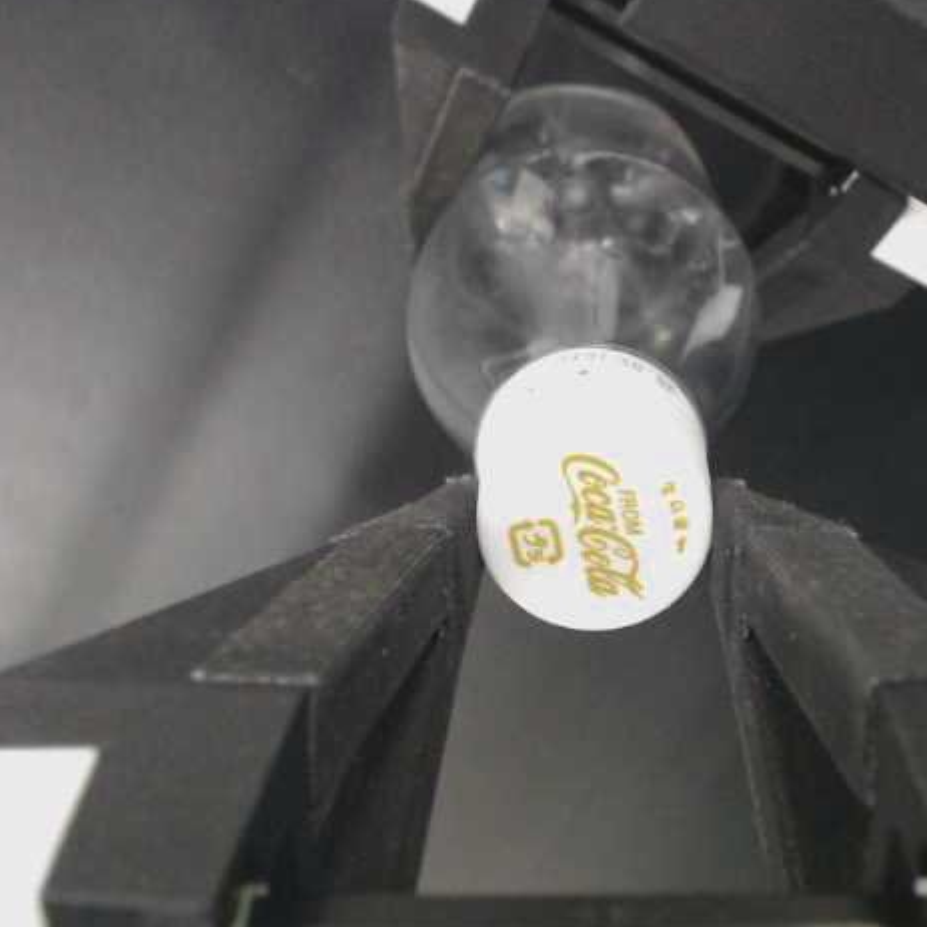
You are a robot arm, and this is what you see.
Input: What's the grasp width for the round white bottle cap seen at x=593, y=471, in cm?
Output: about 2.8 cm
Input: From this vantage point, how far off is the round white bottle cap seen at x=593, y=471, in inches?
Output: about 6.2 in
